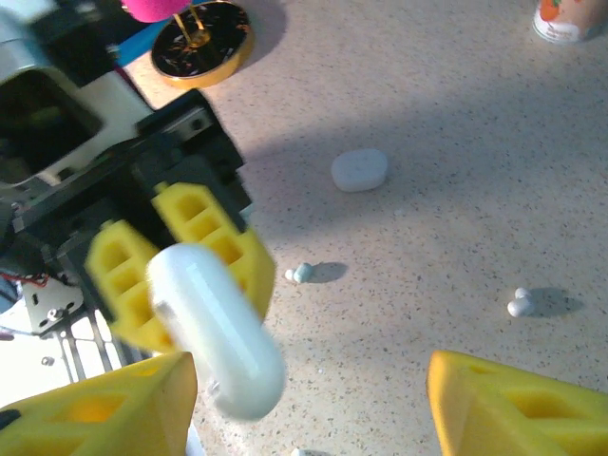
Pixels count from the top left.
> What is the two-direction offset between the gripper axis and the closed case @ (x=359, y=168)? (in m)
0.053 m right; 0.039 m down.
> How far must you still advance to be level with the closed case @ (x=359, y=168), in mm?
306 mm.
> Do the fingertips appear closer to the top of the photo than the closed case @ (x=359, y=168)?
No.
